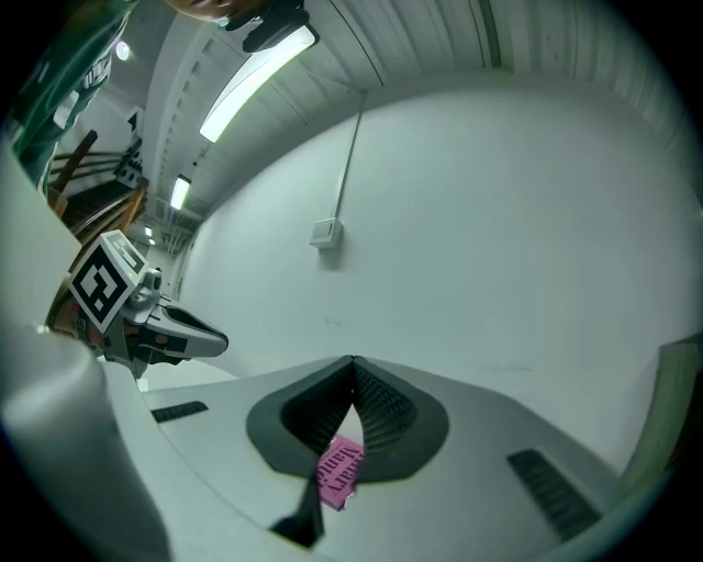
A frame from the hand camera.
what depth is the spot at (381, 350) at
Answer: About 35.4 cm from the camera.
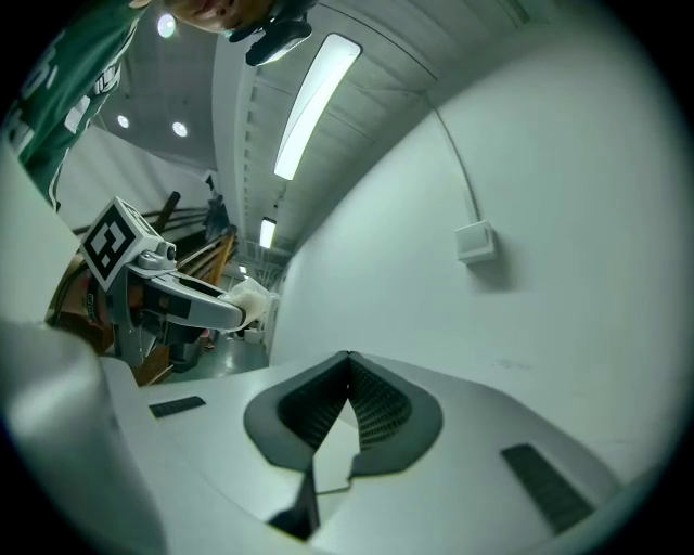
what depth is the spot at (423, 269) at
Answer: About 46.7 cm from the camera.
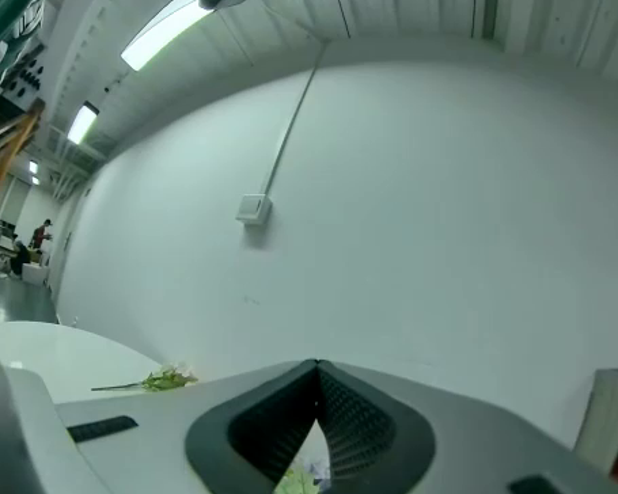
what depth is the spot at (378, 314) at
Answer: About 41.6 cm from the camera.
